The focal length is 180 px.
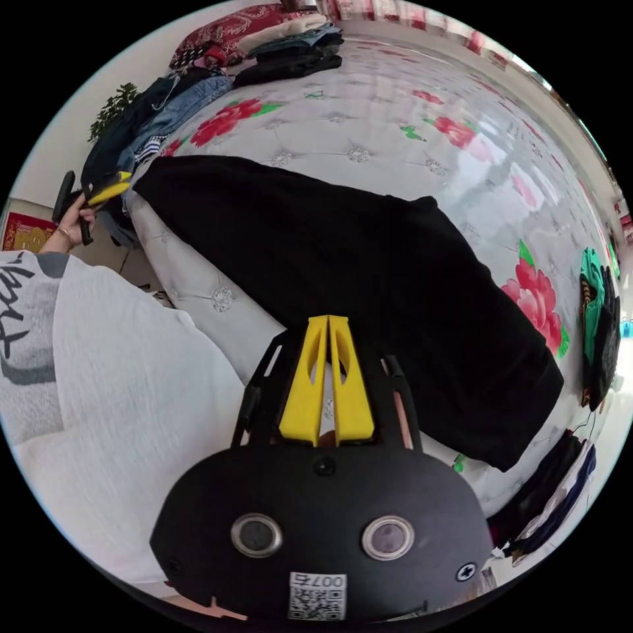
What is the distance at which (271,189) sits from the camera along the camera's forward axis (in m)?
0.199

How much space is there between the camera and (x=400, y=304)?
0.182 meters

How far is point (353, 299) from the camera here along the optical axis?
0.189m

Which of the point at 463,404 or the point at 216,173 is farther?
the point at 216,173

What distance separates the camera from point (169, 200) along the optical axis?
0.735 feet

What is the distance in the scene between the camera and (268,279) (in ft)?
0.664

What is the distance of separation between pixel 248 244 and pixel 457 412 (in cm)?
32.7

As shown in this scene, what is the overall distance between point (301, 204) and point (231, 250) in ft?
0.341

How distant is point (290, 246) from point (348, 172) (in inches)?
5.45

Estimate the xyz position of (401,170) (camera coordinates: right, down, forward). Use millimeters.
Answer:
(117, -214, 191)

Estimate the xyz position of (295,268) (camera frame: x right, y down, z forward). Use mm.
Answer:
(-24, -60, 197)

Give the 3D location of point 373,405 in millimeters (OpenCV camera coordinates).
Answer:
(21, 32, 65)

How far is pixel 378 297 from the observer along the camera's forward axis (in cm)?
18.5

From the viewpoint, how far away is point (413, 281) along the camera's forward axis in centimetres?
17.8

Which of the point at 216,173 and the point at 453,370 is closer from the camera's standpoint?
the point at 453,370

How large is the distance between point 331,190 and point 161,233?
0.308 meters

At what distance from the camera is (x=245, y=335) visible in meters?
0.212

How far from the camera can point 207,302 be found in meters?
0.222

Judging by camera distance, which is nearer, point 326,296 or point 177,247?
point 326,296

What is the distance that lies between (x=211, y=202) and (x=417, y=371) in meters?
0.353

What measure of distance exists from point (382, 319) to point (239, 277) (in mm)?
172
